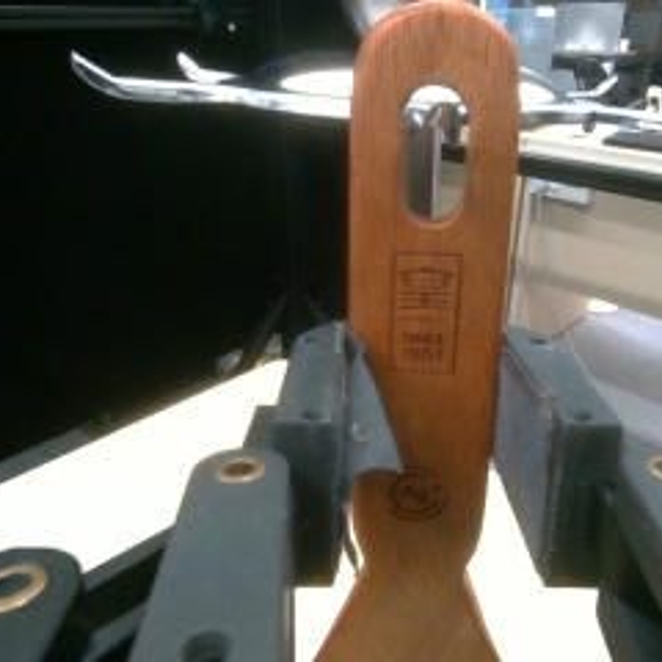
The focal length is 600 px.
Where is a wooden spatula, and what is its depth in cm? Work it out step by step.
Pixel: (426, 266)
Opposite edges: (354, 329), (498, 335)
Apparent span = √((498 − 354)² + (335 − 329)²) = 144 px
Real span ≈ 2.2 cm
Depth = focal length × real span ÷ apparent span = 600 × 2.2 ÷ 144 = 9.2 cm
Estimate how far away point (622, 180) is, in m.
0.942
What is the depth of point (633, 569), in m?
0.069
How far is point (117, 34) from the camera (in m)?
1.177
